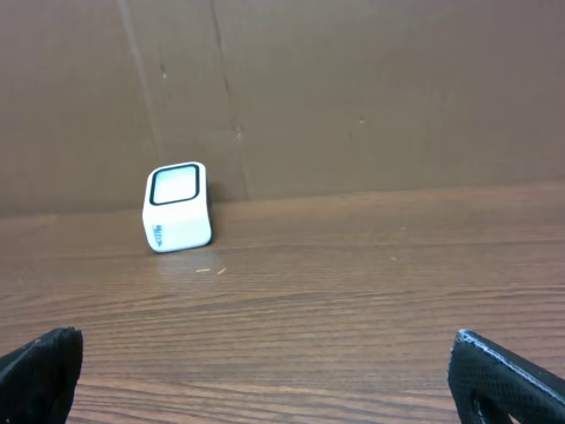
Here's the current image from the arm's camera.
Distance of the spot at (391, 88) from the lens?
approximately 55.5 cm

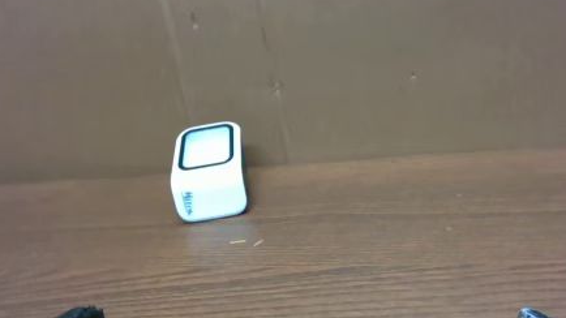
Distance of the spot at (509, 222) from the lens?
approximately 42.4 cm

